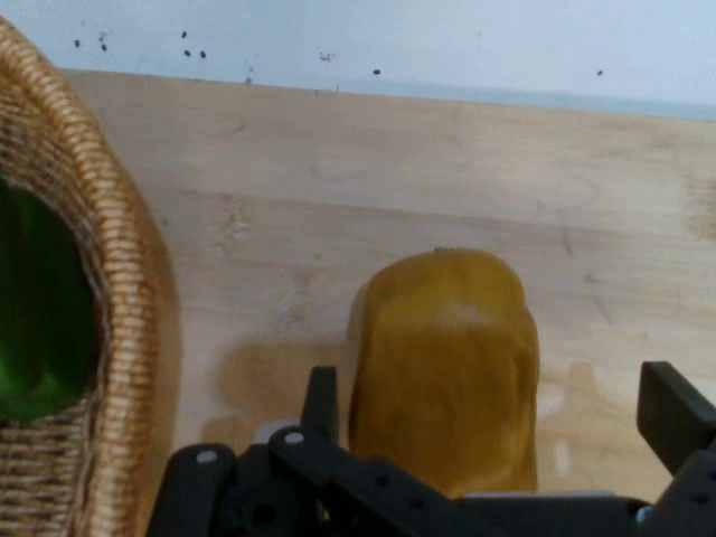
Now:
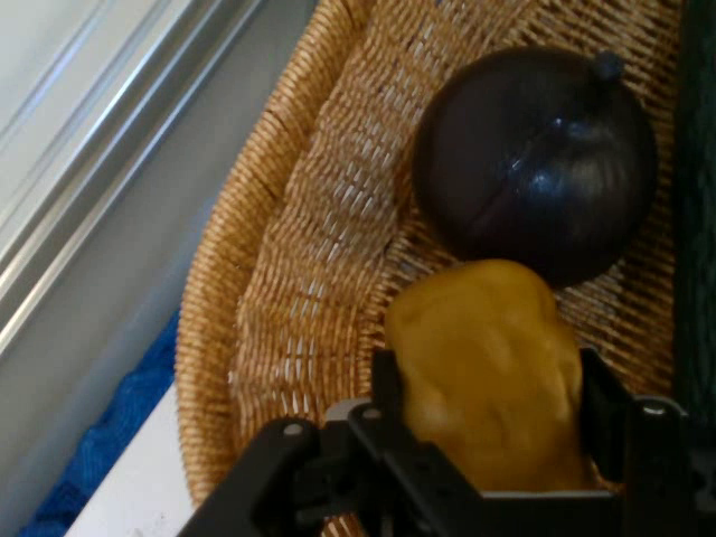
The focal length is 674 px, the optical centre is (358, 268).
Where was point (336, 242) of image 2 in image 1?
out of view
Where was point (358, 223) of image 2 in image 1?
out of view
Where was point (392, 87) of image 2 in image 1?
out of view
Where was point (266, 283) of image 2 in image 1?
out of view
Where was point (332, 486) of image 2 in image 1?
moved
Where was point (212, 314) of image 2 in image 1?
out of view
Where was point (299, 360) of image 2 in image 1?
out of view
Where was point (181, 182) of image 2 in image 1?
out of view
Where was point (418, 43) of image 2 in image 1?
out of view
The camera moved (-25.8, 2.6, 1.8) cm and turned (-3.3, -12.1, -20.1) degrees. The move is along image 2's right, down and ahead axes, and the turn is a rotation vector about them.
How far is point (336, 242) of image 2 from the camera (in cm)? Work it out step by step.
In image 1: out of view, so can't triangulate
Estimated depth ≈ 26.5 cm
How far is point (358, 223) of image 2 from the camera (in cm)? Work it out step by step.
In image 1: out of view, so can't triangulate
Estimated depth ≈ 26.9 cm
